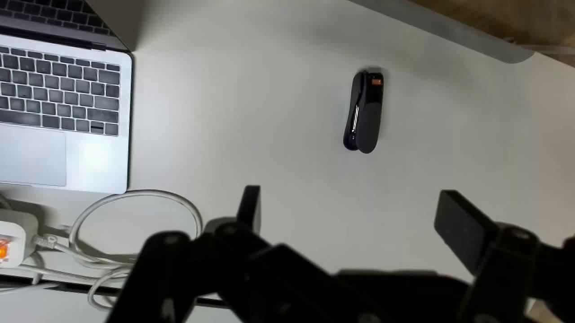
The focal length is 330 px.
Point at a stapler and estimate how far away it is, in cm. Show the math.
Pixel: (367, 111)
Endpoints: (358, 150), (371, 70)
Size in the image = √((371 − 358)² + (150 − 70)²) = 81 px
True size ≈ 12.5 cm
Distance = focal length × true size ÷ size in the image = 330 × 12.5 ÷ 81 = 50.9 cm
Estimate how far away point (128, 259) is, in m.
0.56
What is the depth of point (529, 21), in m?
1.40
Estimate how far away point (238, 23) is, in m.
0.48
